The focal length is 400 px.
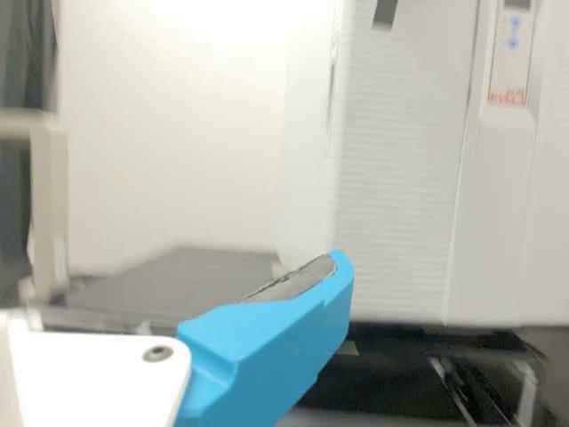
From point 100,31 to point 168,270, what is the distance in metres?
0.771

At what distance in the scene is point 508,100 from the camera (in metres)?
0.396

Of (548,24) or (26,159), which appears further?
(26,159)

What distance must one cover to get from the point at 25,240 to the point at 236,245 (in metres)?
0.597

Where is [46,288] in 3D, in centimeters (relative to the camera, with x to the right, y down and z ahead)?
(-31.5, 10.0, 53.4)

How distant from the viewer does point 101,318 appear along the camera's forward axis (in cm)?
50.3

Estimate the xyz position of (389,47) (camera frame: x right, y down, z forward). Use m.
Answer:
(0.101, -0.158, 0.385)

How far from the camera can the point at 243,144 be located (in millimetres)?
1153

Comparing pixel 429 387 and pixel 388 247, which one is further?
pixel 429 387

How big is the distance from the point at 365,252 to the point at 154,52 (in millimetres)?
987

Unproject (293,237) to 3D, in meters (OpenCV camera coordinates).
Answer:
(0.014, 0.036, 0.590)

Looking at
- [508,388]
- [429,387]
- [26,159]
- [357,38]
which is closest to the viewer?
[357,38]

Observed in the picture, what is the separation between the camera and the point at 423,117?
393 mm

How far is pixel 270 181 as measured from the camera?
1.159 meters

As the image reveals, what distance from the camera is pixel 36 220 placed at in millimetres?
520

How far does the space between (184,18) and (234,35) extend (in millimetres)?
147

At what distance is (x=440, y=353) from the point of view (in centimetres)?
45.8

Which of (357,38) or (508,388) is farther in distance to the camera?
(508,388)

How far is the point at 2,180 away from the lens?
1.122m

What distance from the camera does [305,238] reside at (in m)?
0.502

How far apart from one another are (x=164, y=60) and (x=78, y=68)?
248 millimetres

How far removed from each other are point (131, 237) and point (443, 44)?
3.417 ft

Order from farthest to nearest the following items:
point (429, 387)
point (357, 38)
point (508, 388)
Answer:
point (429, 387) → point (508, 388) → point (357, 38)
